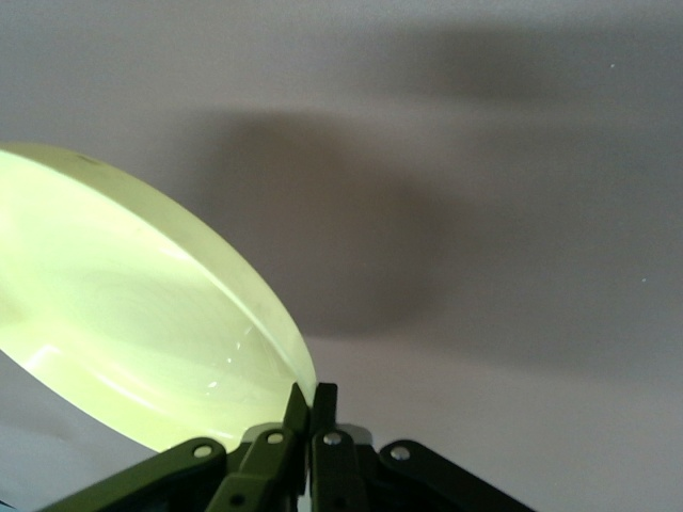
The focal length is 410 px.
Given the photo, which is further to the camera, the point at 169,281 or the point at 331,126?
the point at 331,126

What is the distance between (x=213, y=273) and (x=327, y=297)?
8.61 inches

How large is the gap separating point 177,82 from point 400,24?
0.15 meters

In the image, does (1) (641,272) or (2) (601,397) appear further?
(2) (601,397)

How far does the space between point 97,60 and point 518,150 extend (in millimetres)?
276

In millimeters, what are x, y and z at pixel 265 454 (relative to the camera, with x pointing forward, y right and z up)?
(110, -21, -53)

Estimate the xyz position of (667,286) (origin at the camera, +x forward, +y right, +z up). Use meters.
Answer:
(0.256, 0.203, -0.018)

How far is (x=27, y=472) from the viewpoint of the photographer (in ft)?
2.17

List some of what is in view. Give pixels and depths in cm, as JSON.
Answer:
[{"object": "plate", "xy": [139, 320], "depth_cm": 17.9}]

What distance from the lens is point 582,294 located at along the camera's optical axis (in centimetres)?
27.4

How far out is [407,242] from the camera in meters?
0.29

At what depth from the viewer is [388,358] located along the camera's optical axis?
0.35 m

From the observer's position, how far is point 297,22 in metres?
0.23

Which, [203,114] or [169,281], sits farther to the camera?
[203,114]

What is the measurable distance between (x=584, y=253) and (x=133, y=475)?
0.26 m

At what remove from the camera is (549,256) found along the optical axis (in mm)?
266

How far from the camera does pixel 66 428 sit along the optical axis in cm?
54.7

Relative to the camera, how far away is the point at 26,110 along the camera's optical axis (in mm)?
308
